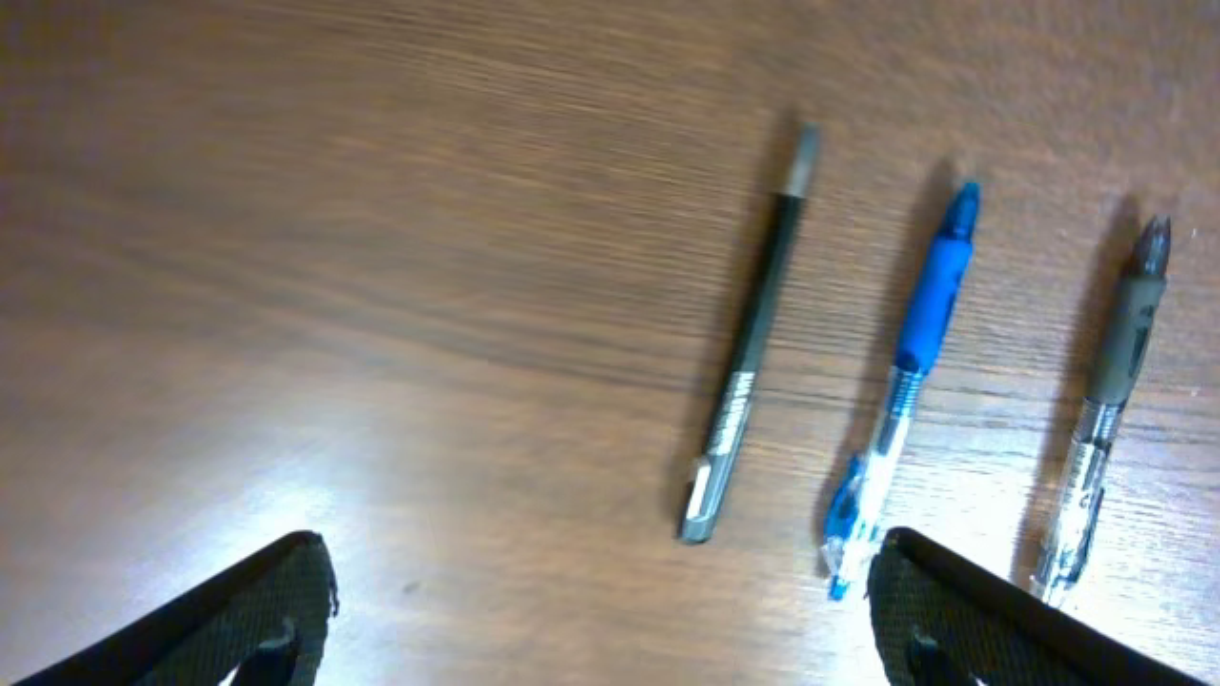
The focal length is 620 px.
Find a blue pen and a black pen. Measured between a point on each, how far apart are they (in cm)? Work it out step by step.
Blue pen: at (853, 536), depth ≈ 21.0 cm
Black pen: at (713, 469), depth ≈ 20.2 cm
Offset across the image ≈ 5.5 cm
Depth offset = 21.0 - 20.2 = 0.8 cm
Distance = √(offset across the image² + depth offset²) = √(5.5² + 0.8²) = 5.6 cm
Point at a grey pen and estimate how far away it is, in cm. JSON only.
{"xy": [1140, 286], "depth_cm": 18.1}
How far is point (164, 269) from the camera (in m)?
0.198
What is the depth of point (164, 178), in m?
0.189
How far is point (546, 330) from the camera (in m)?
0.199
